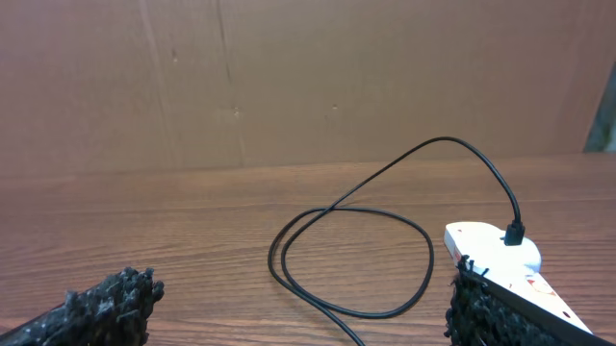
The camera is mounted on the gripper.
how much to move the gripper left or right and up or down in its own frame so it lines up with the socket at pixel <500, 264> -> right: 176 mm, down: 122 mm
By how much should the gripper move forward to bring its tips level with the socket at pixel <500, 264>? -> 149 mm
